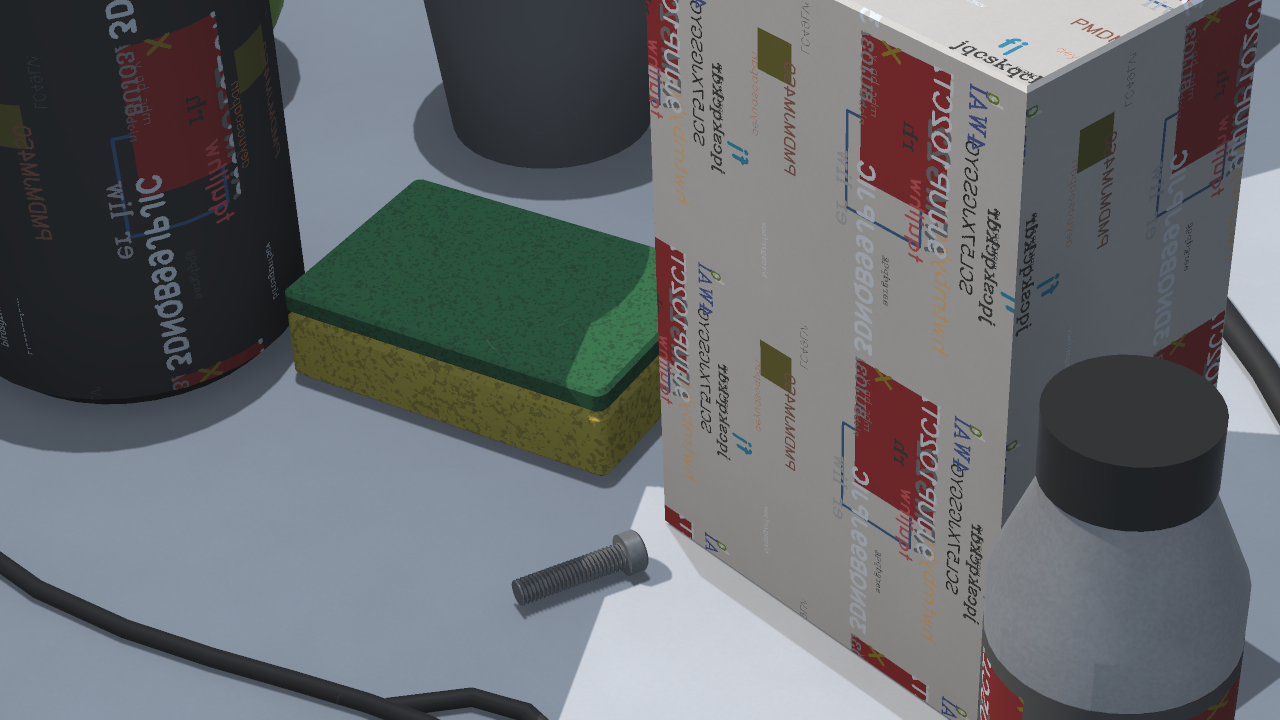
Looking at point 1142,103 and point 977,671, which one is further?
point 977,671

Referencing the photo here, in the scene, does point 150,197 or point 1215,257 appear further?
point 150,197

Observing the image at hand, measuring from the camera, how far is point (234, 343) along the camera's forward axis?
62.2 centimetres

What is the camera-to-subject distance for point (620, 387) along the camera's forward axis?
58.7cm

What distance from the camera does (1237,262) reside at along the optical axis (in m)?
0.66

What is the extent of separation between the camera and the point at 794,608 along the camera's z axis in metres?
0.56

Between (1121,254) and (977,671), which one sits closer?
(1121,254)

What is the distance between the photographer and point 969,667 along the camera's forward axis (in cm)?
51.6

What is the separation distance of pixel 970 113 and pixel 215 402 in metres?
0.24

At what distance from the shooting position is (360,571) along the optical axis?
1.880 feet

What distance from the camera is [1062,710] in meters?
0.44

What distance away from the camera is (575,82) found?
26.99 inches

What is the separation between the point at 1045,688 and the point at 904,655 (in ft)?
0.32

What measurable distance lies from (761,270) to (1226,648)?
12.6 centimetres

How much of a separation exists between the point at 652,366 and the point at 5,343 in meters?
0.15

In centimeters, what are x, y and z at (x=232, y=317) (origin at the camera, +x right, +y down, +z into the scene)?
(-9.5, -1.0, 61.8)

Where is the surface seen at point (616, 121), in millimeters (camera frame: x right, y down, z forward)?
(-6, -63, 701)
